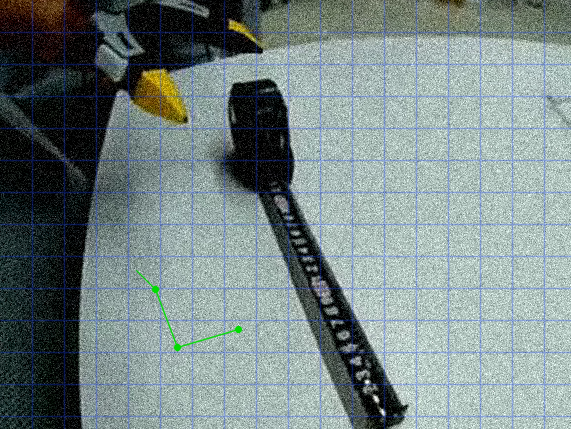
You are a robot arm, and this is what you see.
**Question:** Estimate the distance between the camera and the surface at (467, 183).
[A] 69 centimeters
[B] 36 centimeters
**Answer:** B

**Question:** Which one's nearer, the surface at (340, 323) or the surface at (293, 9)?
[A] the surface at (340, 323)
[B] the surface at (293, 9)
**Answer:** A

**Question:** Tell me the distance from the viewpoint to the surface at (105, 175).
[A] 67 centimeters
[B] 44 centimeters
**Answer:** B

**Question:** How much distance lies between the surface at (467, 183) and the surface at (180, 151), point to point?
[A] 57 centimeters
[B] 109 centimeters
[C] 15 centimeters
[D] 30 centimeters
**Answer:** D

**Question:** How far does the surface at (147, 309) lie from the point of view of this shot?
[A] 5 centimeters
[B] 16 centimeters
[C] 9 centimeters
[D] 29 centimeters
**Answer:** D

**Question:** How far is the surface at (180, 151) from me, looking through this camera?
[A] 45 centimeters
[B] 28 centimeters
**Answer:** A

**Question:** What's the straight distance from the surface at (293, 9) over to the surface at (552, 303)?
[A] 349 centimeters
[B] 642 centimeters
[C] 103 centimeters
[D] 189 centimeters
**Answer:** A

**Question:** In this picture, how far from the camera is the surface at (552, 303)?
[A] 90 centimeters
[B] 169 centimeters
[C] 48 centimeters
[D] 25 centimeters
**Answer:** D

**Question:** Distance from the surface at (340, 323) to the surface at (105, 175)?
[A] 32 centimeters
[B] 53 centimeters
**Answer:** A

